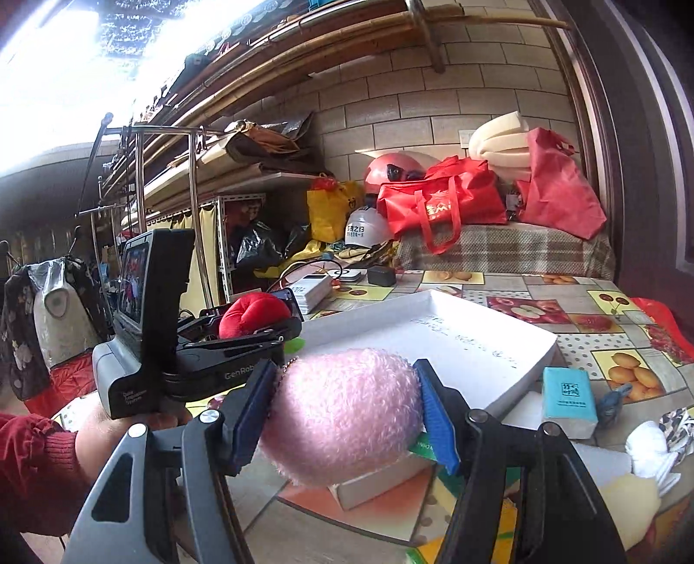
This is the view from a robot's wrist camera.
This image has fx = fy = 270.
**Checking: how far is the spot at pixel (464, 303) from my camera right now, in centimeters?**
38.7 cm.

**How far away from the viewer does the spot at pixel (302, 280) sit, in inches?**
23.5 in.

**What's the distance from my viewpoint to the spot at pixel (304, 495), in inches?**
6.2 in.

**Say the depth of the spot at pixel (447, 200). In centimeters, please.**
71.5 cm.

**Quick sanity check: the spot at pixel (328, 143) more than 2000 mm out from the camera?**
Nope.

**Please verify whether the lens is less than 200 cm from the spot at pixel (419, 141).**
Yep.

